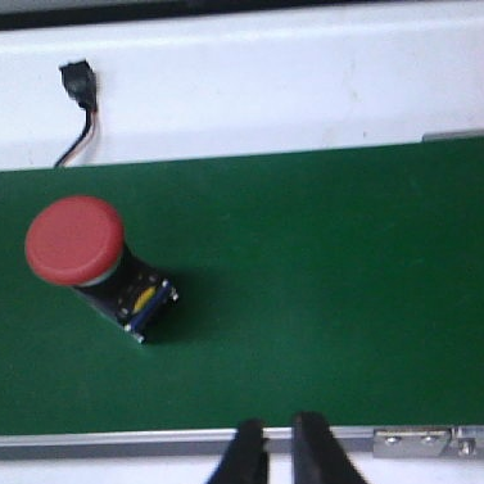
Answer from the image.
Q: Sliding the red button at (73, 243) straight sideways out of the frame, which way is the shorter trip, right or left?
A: left
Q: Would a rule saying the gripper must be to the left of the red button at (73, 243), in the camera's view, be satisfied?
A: no
